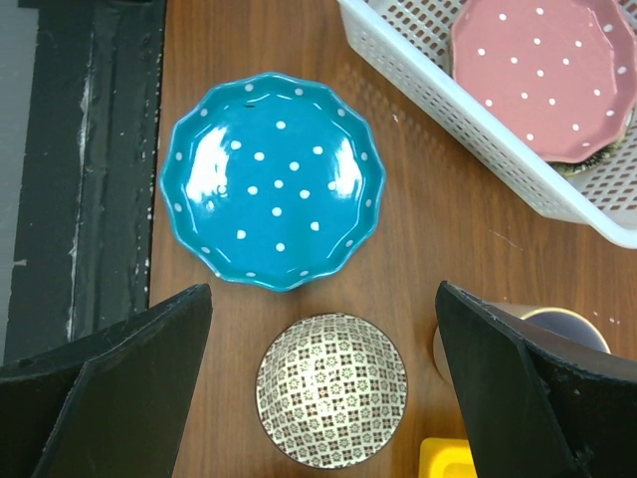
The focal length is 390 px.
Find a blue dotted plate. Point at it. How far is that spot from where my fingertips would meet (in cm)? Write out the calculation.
Where the fingertips would meet: at (322, 292), depth ≈ 14.9 cm
Blue dotted plate: at (273, 178), depth ≈ 36.2 cm
Forward = object depth - fingertip depth = 36.2 - 14.9 = 21.3 cm
Right of the fingertips ≈ -4.8 cm
Down from the fingertips ≈ -7.9 cm
Distance = sqrt(forward^2 + right^2 + down^2) = sqrt(21.3^2 + (-4.8)^2 + (-7.9)^2) = 23.2 cm
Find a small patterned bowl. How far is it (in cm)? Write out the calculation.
Pixel: (332, 377)
Edges: (256, 391), (406, 391)
Size in pixels = 406 - 256 = 150 px
Physical size ≈ 11.5 cm
Depth = focal length * physical size / size in pixels = 390 * 11.5 / 150 = 29.9 cm
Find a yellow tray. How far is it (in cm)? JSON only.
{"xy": [445, 458], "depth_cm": 29.8}
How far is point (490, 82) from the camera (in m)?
0.369
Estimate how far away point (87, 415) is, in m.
0.073
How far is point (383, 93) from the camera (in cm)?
39.2
